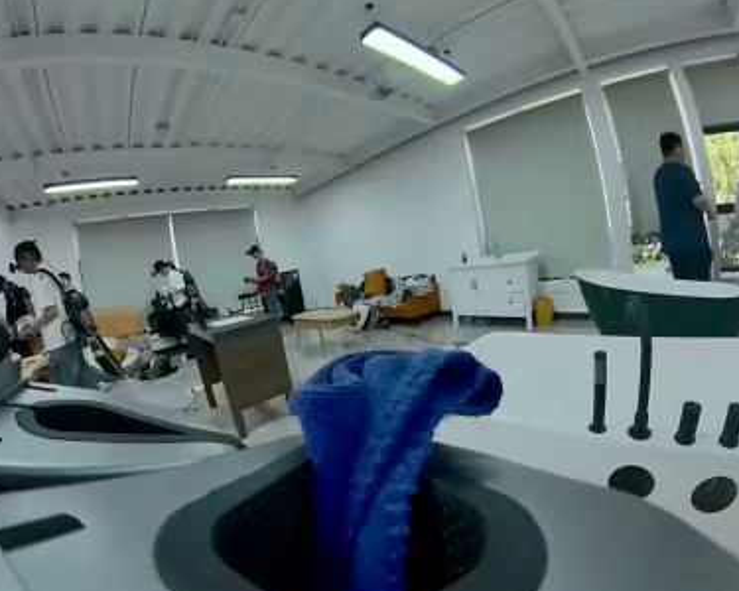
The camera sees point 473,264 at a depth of 3397 millimeters.
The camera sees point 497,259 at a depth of 3413 millimeters.
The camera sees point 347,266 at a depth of 5402 millimeters.
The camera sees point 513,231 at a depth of 3525 millimeters.
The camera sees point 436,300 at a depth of 4222 millimeters.
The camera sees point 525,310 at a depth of 3109 millimeters.
